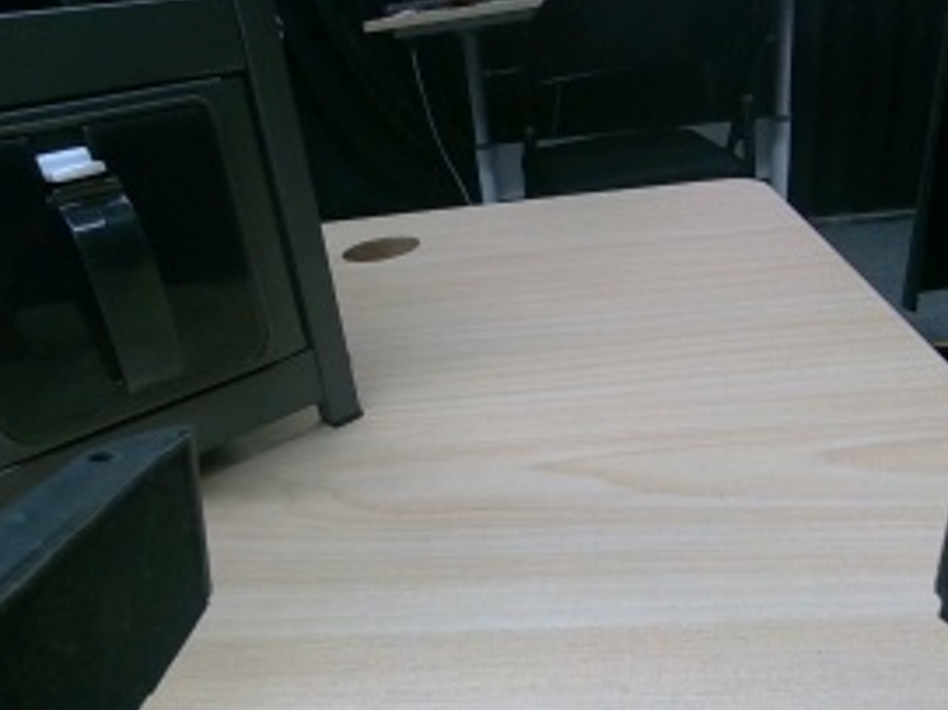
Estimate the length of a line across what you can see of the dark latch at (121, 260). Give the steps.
Real size ≈ 2.2 cm
Opposite edges: (90, 273), (148, 249)
Size in the image = √((148 - 90)² + (273 - 249)²) = 63 px
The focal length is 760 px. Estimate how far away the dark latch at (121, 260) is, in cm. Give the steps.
Distance from the camera = focal length · real size / size in the image = 760 · 2.2 / 63 = 26.5 cm
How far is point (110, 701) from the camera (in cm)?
7.2
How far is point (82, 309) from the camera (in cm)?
28.2
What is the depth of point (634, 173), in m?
1.508
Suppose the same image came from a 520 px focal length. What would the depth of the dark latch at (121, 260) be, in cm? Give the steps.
Distance from the camera = focal length · real size / size in the image = 520 · 2.2 / 63 = 18.2 cm
